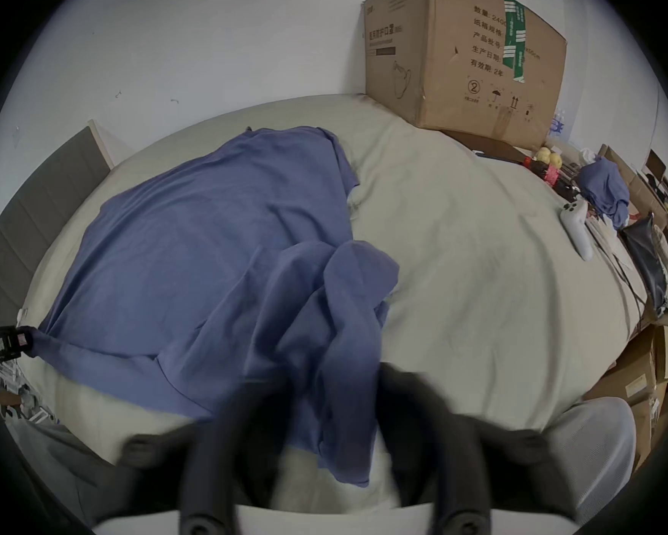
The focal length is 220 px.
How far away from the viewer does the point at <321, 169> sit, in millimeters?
I'd estimate 277 mm.
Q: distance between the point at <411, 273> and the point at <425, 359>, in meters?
Roughly 0.078 m.
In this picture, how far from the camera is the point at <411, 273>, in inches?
The point at <411, 273> sits about 7.4 in away.
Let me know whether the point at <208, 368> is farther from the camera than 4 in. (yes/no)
yes
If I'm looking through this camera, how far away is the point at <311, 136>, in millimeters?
About 321 mm from the camera.
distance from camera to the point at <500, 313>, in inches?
That's 6.1 in.
